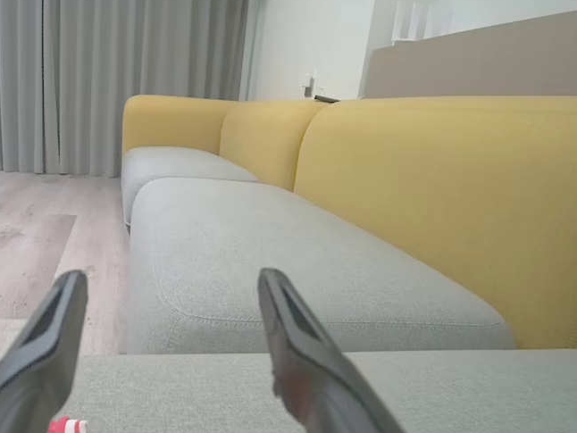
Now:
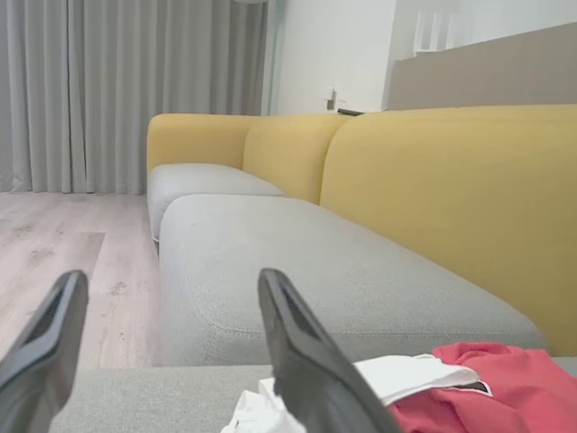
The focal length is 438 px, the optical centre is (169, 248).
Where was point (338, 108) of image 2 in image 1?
[315, 95]
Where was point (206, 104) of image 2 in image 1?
[184, 86]
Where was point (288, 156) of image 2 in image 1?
[264, 142]
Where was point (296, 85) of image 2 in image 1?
[275, 71]
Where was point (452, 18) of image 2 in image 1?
[431, 8]
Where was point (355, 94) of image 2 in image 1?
[332, 81]
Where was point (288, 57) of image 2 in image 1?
[268, 42]
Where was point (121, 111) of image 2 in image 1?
[96, 90]
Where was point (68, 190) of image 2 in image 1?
[40, 171]
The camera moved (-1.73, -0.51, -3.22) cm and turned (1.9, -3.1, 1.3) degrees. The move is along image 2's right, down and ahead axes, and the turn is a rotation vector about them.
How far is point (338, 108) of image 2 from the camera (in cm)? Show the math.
In image 1: (315, 95)
Lens distortion: small
Without the rotation = (315, 95) rotated by (-1.9, 3.1, -1.3) degrees = (337, 105)
Parallax in y = 105 − 108 = -3 px, too small to triangulate
Depth ≈ 218.1 cm
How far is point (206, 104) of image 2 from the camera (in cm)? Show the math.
In image 1: (184, 86)
Lens distortion: small
Without the rotation = (184, 86) rotated by (-1.9, 3.1, -1.3) degrees = (204, 101)
Parallax in y = 101 − 104 = -3 px, too small to triangulate
Depth ≈ 353.7 cm
